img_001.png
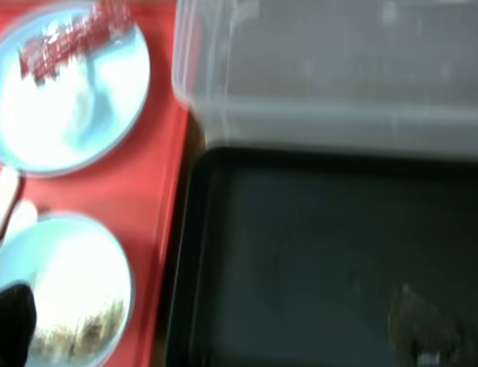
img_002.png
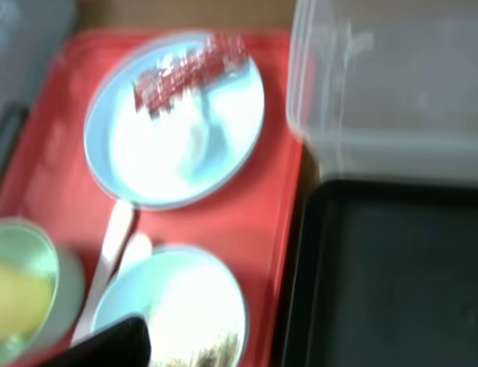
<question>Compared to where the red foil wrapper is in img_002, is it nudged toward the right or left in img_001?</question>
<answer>left</answer>
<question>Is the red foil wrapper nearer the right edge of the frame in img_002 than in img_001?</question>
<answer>yes</answer>
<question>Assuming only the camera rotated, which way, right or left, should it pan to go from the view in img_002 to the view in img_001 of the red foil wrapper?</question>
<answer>right</answer>
